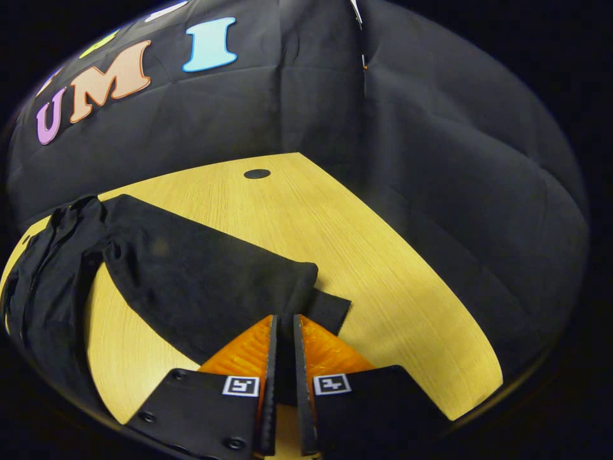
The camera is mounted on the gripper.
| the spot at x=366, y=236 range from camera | 236mm |
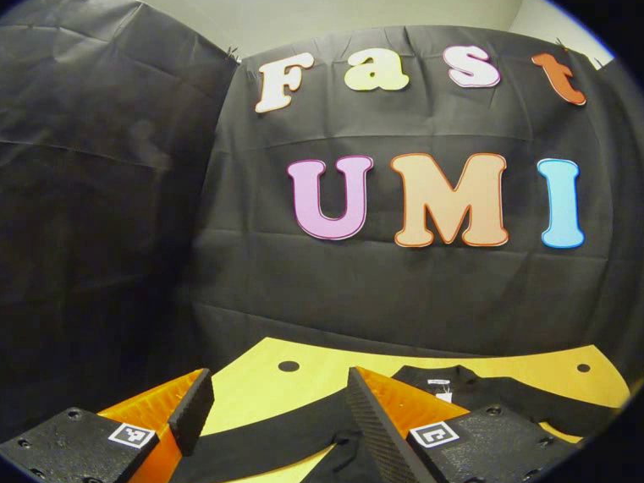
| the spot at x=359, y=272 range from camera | 800mm |
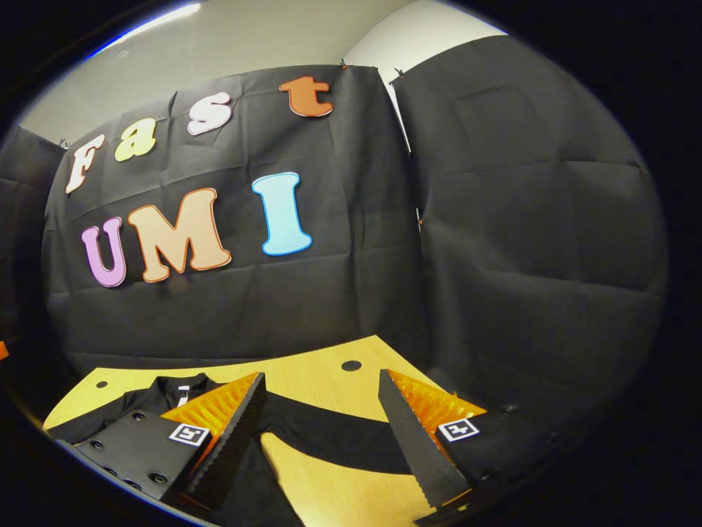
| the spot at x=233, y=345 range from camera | 697mm |
